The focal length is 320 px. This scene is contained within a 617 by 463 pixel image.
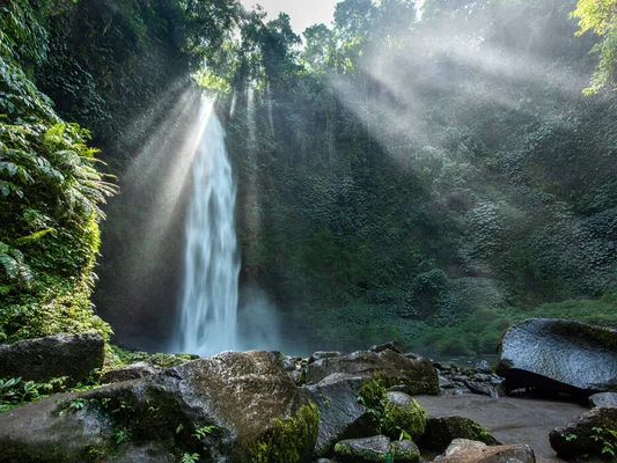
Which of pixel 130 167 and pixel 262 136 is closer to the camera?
pixel 130 167

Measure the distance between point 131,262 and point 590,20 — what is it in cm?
1673

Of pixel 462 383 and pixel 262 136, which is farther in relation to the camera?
pixel 262 136

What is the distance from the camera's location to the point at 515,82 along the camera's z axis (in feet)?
64.0

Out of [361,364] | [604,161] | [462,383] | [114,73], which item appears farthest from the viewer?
[604,161]

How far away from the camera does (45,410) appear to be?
1.66m

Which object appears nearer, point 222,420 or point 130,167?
point 222,420

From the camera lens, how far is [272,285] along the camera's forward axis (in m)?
16.4

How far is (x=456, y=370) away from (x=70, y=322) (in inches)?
280

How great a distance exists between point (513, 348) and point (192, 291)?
12.3 metres

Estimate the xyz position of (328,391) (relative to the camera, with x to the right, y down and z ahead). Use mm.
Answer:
(180, 1441, 2906)

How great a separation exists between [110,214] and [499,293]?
52.3 feet

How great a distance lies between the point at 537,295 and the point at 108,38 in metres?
19.6

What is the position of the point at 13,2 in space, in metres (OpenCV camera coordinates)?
(-4.72, -3.66, 5.31)

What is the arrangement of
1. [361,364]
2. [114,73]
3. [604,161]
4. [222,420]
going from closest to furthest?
[222,420] → [361,364] → [114,73] → [604,161]

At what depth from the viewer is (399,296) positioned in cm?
1592

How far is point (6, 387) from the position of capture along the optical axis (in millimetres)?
2105

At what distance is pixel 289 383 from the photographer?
95.3 inches

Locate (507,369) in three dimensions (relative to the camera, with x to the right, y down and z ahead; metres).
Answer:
(2.94, 2.04, 4.71)

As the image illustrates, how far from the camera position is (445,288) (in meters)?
14.8

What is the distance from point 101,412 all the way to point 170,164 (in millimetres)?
13879

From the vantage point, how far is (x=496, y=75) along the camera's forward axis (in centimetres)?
2041

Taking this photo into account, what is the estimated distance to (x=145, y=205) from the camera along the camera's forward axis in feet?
42.6
